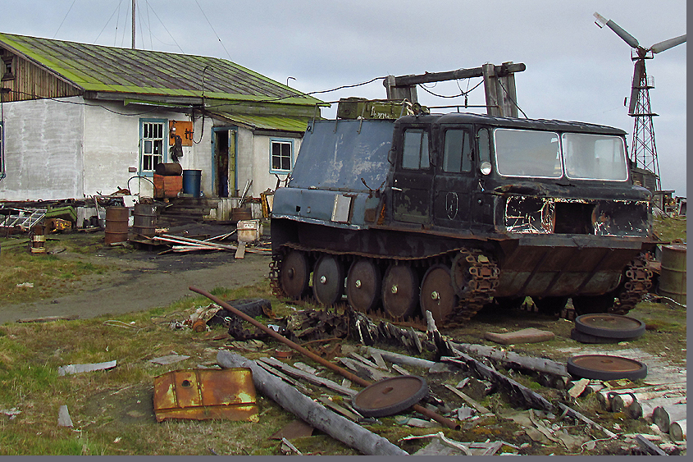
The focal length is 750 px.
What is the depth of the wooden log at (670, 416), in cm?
608.6
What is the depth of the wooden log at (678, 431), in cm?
582.8
